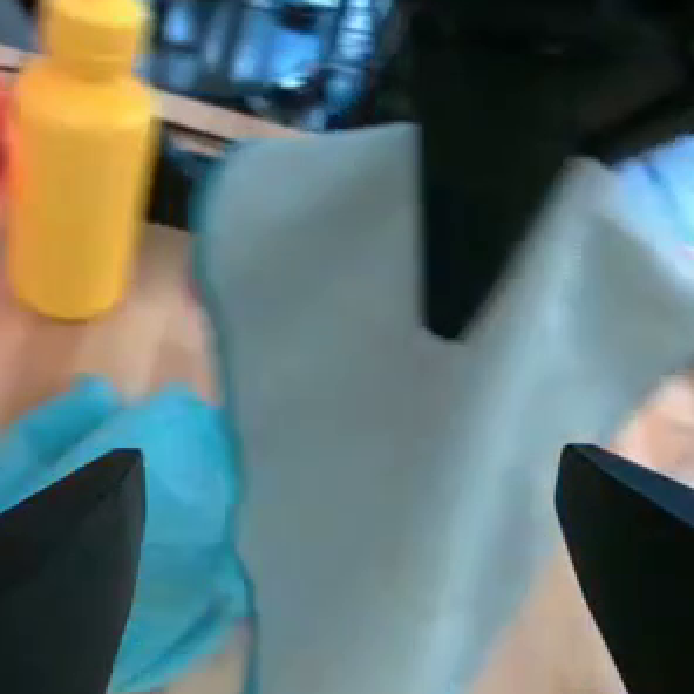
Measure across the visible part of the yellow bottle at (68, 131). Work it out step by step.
True span ≈ 7.0 cm
Opposite edges: (9, 127), (154, 137)
Span in pixels = √((154 − 9)² + (137 − 127)²) = 145 px
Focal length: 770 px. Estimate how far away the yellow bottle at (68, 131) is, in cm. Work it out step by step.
Depth = focal length × true span ÷ span in pixels = 770 × 7.0 ÷ 145 = 37.2 cm
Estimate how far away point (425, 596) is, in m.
0.18
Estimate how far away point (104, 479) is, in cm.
9.3
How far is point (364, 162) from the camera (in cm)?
18.2
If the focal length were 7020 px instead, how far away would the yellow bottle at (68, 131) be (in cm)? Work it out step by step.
Depth = focal length × true span ÷ span in pixels = 7020 × 7.0 ÷ 145 = 338.9 cm
